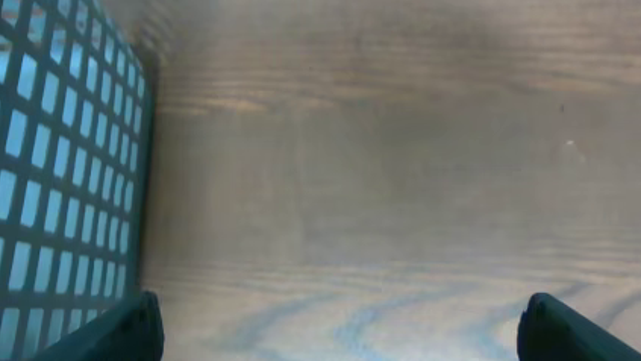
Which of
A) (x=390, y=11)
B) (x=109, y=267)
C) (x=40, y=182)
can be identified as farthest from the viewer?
(x=390, y=11)

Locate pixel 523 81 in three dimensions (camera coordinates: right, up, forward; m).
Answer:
(0.199, 0.097, 0.469)

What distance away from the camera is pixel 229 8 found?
20.90 inches

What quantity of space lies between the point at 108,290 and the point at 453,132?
329 mm

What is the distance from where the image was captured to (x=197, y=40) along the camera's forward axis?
526mm

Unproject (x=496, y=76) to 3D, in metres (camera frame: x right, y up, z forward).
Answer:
(0.173, 0.102, 0.473)

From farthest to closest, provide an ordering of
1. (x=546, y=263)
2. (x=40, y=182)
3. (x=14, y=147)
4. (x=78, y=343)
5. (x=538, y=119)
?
(x=538, y=119), (x=546, y=263), (x=40, y=182), (x=14, y=147), (x=78, y=343)

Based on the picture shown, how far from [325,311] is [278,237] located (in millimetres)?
79

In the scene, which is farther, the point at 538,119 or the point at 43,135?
the point at 538,119

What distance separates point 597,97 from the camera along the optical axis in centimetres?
45.5

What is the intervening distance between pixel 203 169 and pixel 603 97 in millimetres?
392

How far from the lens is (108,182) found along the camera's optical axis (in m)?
0.394

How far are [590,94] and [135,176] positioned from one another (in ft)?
1.422

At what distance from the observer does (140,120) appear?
45.9 cm

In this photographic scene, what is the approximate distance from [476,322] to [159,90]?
1.253ft

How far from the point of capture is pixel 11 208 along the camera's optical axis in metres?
0.272

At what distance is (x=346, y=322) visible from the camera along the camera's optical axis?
1.433 ft

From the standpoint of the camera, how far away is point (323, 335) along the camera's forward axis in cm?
43.6

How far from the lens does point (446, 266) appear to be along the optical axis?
1.435 feet

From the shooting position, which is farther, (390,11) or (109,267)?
(390,11)

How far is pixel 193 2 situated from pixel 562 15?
394 millimetres

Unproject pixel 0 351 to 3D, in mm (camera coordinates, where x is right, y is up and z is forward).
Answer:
(-165, -88, 265)

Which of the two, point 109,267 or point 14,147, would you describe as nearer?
point 14,147
